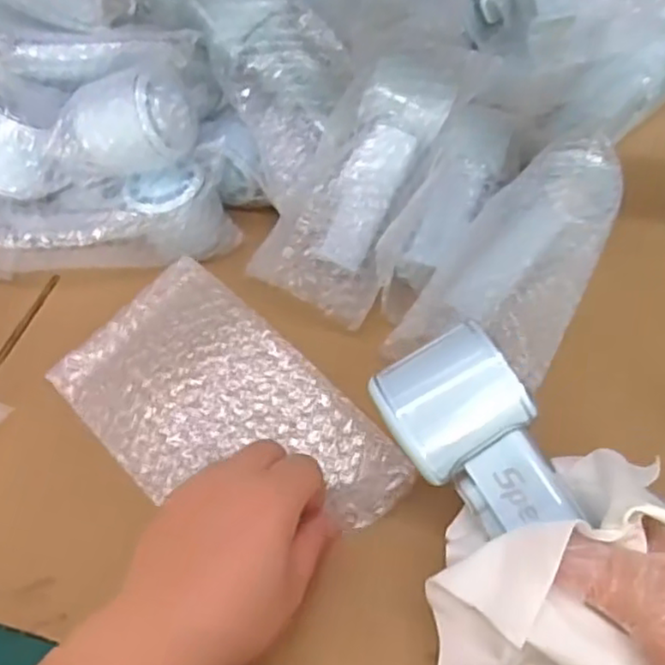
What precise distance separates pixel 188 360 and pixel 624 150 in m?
0.39

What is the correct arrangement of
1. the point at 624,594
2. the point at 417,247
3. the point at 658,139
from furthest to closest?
the point at 658,139 → the point at 417,247 → the point at 624,594

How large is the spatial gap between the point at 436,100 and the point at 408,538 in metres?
0.27

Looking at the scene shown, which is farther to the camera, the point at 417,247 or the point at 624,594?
the point at 417,247

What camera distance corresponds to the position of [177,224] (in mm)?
463

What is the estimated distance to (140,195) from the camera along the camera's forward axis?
46.3 centimetres

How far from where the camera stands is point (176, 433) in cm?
39.9

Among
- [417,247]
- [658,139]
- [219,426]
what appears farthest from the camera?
[658,139]

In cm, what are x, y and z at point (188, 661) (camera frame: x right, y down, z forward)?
(-6.0, 13.7, 28.4)

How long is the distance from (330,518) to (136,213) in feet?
0.78

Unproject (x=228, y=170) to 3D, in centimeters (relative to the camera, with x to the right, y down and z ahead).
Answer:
(-7.7, -11.9, 50.2)

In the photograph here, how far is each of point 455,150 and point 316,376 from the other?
0.644ft

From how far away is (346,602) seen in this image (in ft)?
1.17

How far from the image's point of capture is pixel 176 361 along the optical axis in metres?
0.42

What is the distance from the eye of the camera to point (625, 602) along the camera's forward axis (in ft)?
0.83

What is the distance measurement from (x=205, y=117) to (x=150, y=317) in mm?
167

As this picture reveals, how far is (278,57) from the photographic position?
1.569ft

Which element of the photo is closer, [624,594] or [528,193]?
[624,594]

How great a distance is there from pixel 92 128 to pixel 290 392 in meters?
0.21

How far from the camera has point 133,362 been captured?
1.397 feet

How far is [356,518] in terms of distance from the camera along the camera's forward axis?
14.53 inches

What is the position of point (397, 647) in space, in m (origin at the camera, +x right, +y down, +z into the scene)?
(0.032, 0.158, 0.341)

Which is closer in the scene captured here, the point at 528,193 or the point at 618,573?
the point at 618,573
